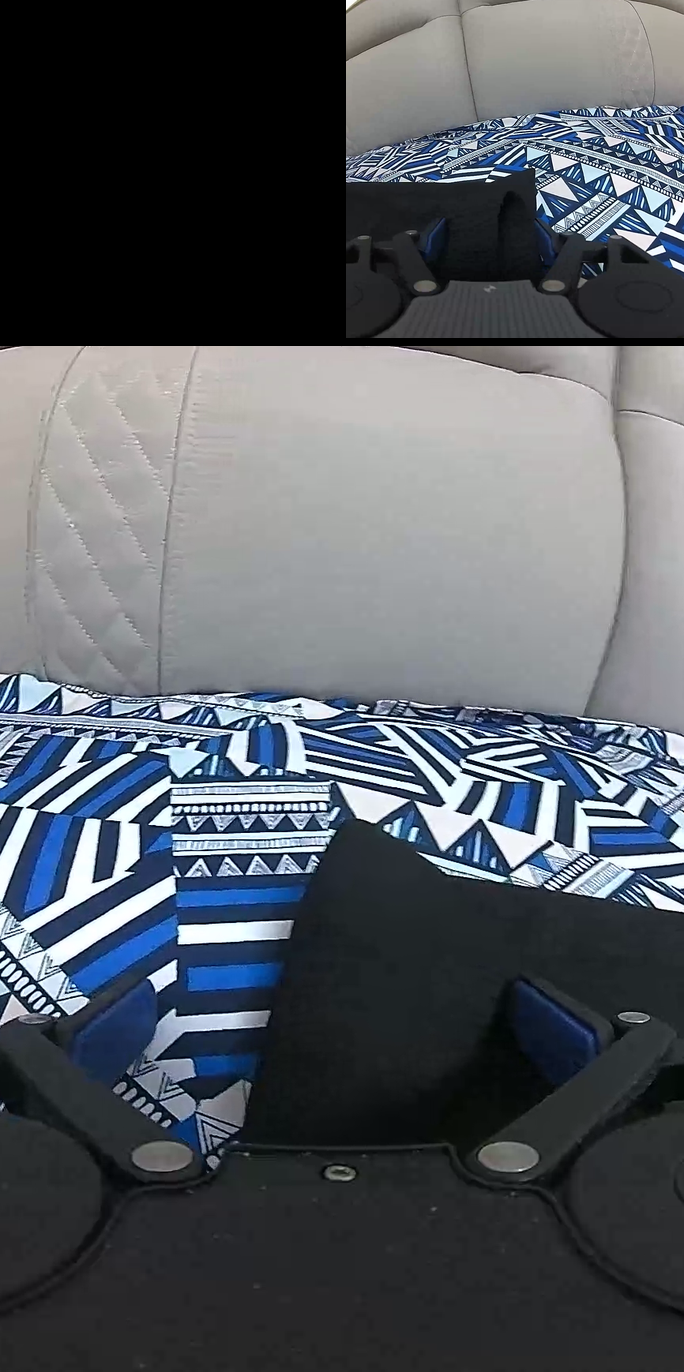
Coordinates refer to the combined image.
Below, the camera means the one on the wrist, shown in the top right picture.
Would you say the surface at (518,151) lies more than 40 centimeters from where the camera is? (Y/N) N
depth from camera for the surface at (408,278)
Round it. 6 centimeters
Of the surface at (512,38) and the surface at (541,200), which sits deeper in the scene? the surface at (512,38)
